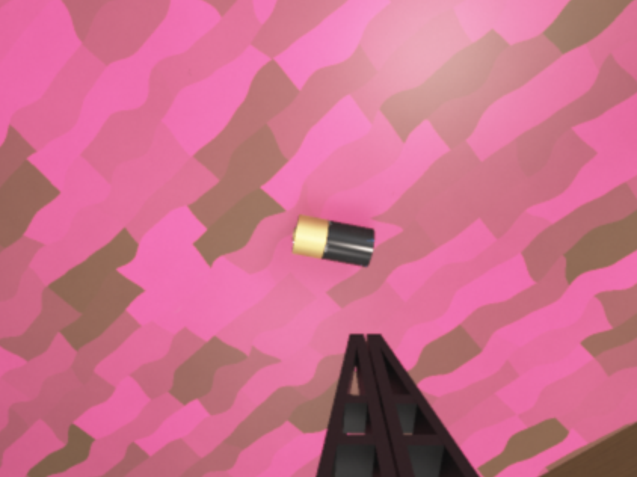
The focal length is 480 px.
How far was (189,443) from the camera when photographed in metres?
0.39

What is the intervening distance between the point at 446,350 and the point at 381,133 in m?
0.17

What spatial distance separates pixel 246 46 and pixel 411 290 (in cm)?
19.4

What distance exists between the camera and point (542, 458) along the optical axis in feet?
1.29

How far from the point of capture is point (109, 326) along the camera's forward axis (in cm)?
35.0

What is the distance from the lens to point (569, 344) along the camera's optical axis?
35.3 cm

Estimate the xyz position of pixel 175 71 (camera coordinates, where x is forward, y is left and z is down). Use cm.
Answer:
(28.5, 8.7, -10.1)

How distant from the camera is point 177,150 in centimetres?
30.2

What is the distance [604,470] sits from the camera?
1.48 m

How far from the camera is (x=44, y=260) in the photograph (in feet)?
1.08

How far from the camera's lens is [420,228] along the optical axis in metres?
0.32

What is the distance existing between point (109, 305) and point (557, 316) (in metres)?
0.32

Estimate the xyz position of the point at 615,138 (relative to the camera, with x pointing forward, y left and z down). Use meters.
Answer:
(0.299, -0.180, -0.061)

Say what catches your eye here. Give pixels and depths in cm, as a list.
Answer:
- battery (334,240): 29.7 cm
